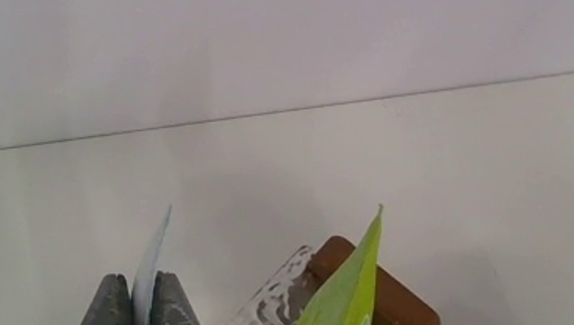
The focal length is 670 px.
the spot at (x=279, y=22) distance from viewpoint - 14.2 inches.
foreground pick, the spot at (x=443, y=255) vs the spot at (x=41, y=57) - The spot at (x=41, y=57).
which farther the spot at (x=33, y=52) or the spot at (x=452, y=100) - The spot at (x=452, y=100).
